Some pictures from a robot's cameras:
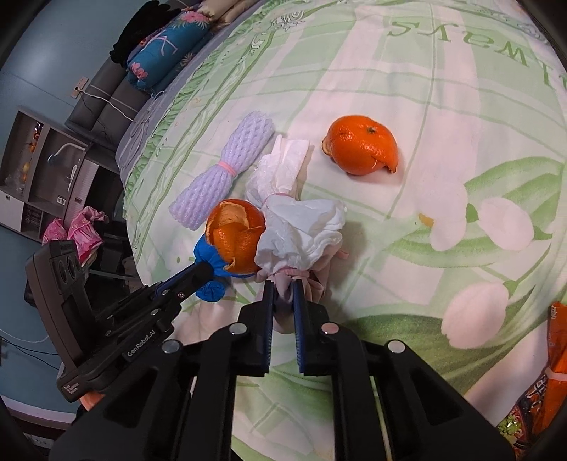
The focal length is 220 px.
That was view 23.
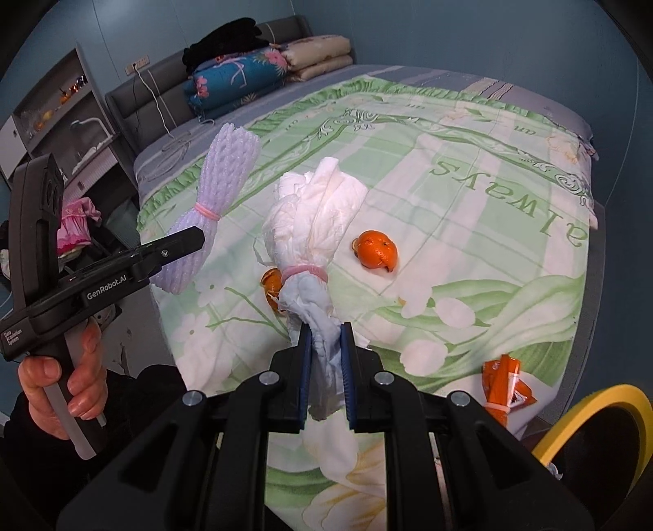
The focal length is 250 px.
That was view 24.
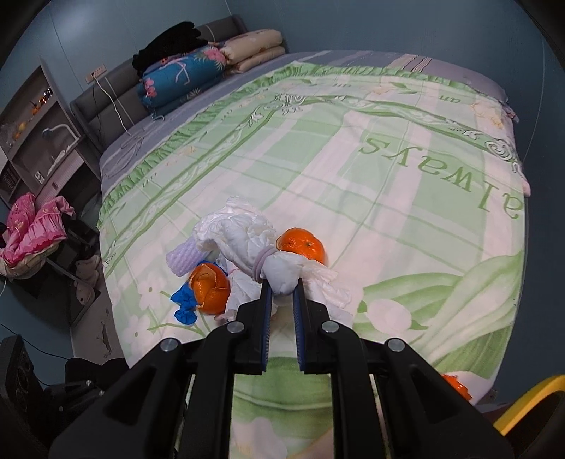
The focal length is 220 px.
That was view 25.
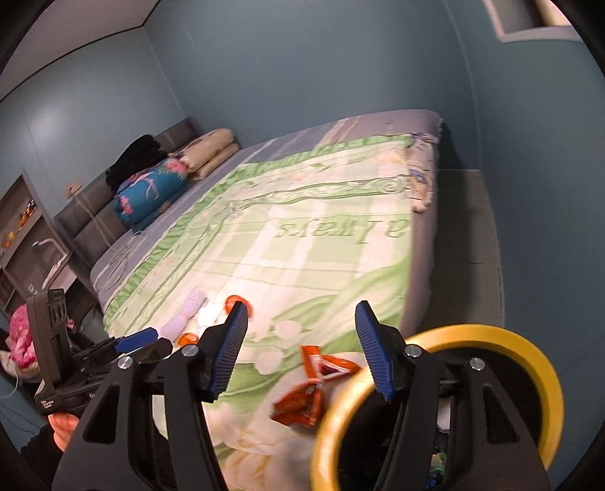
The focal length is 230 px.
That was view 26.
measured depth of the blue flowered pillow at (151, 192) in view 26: 1388 mm
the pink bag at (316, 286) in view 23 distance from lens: 133 mm
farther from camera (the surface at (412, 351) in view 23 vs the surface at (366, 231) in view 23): the surface at (366, 231) in view 23
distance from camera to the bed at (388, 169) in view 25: 319 mm
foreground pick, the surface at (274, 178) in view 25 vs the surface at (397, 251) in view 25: the surface at (397, 251) in view 25
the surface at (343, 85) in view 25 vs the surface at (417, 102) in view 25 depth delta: 175 mm
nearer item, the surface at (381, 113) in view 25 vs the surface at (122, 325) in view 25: the surface at (122, 325) in view 25
